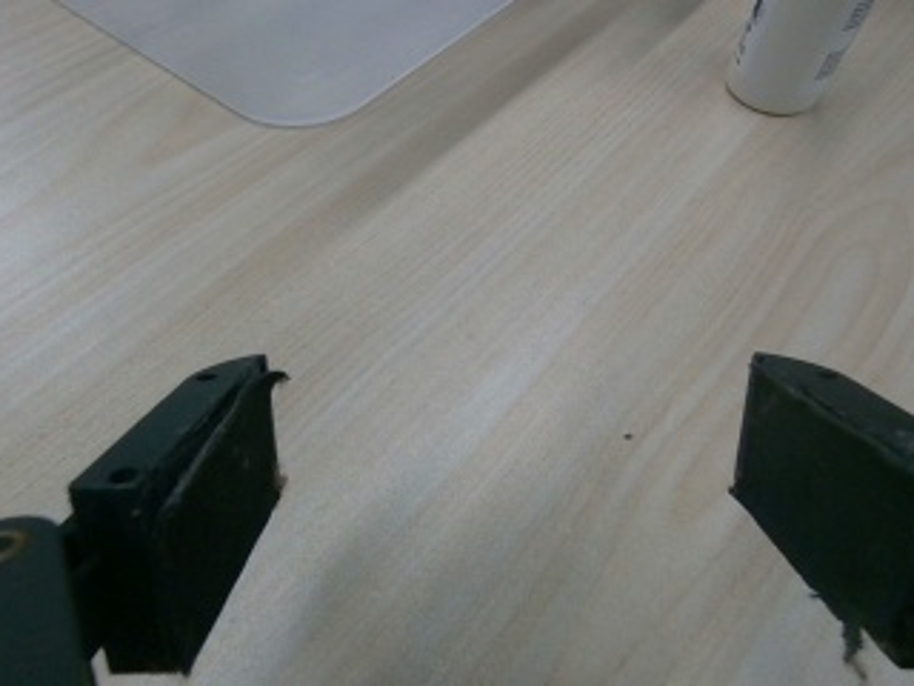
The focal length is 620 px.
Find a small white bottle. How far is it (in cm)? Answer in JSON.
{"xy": [798, 35], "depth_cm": 18.9}
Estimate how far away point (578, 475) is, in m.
0.138
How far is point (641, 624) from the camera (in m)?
0.122
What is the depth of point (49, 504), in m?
0.132
